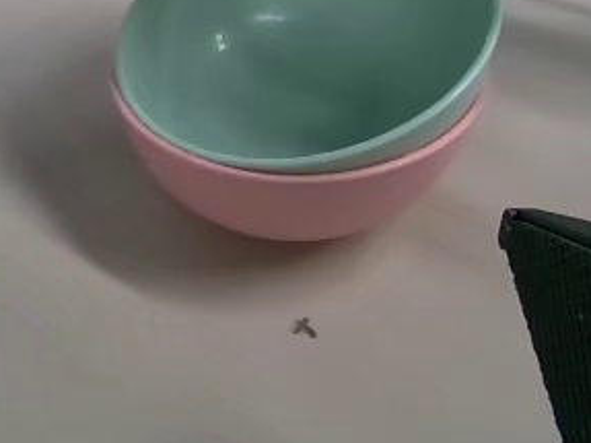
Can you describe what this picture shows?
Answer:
A green bowl sits inside a pink bowl on a pale surface, with a dark ridged object at the right edge and a small dark mark in front of the bowls.
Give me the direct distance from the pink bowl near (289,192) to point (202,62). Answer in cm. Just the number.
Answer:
9.3
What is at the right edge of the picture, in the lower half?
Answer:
A dark, ridged object, likely a gripper finger
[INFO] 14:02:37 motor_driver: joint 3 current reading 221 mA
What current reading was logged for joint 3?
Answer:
221 mA
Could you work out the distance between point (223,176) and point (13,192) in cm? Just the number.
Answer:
11.6
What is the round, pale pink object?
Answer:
A bowl
